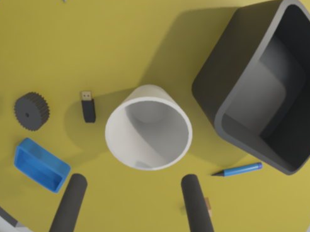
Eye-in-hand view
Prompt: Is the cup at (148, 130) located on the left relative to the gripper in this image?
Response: No

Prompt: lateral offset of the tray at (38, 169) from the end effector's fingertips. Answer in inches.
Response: 7.8 inches to the left

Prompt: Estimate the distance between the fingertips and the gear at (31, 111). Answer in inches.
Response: 6.9 inches

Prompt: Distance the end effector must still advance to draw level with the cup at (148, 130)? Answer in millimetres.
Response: 91 millimetres

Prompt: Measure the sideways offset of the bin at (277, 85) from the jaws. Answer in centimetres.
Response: 20.1 centimetres to the right

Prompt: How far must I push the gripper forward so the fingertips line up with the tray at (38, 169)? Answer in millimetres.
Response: 115 millimetres

